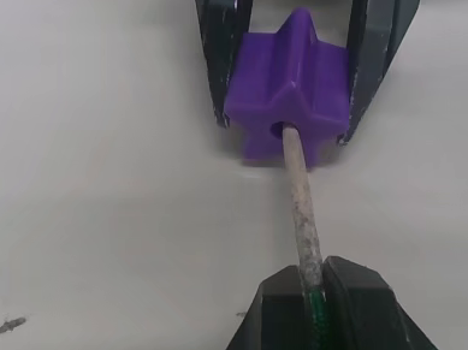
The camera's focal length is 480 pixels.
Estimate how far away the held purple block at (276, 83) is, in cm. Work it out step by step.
Physical span ≈ 3.0 cm
Edges: (230, 79), (349, 91)
Span in pixels = √((349 - 230)² + (91 - 79)²) = 120 px
Distance = focal length × physical span / span in pixels = 480 × 3.0 / 120 = 12.0 cm
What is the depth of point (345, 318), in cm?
7.2
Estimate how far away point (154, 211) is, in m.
0.130
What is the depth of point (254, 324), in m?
0.074
